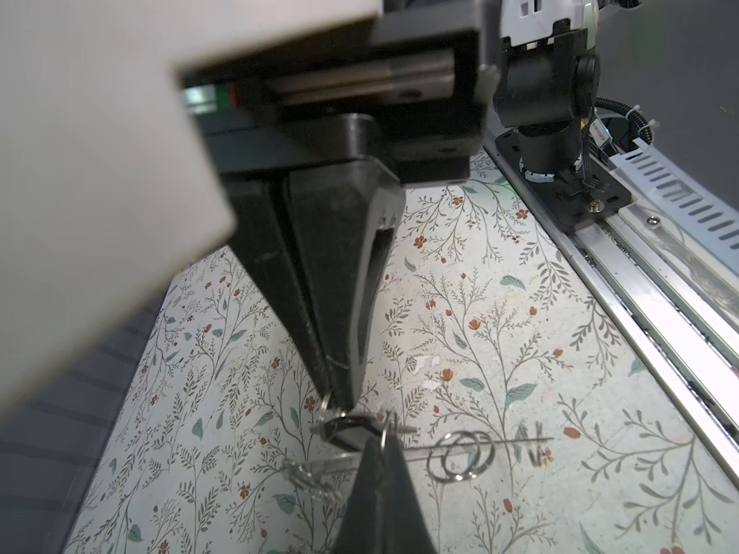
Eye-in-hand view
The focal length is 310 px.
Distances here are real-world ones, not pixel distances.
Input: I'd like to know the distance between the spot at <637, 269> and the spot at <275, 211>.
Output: approximately 33.3 centimeters
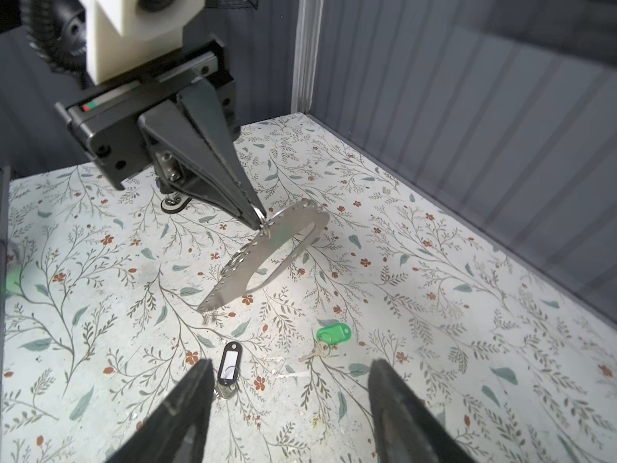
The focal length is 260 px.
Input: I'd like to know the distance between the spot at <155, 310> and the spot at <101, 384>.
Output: approximately 9.0 centimeters
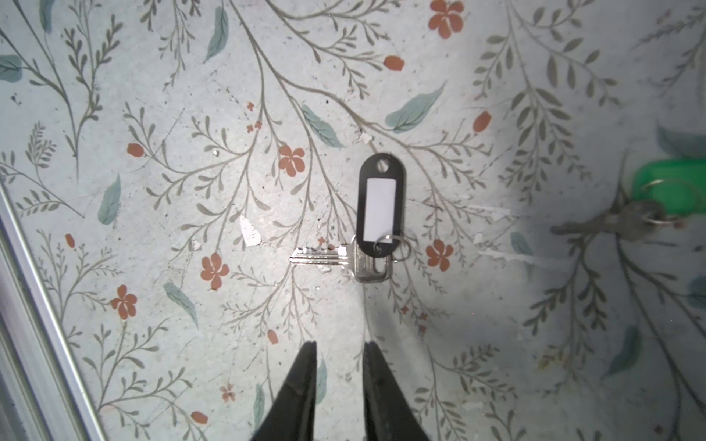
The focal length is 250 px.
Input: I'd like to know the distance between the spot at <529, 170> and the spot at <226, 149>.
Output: approximately 15.2 centimeters
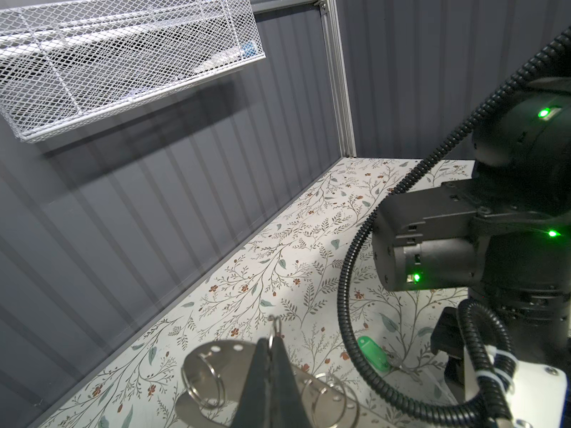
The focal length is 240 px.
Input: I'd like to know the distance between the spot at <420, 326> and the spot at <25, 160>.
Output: approximately 60.7 centimeters
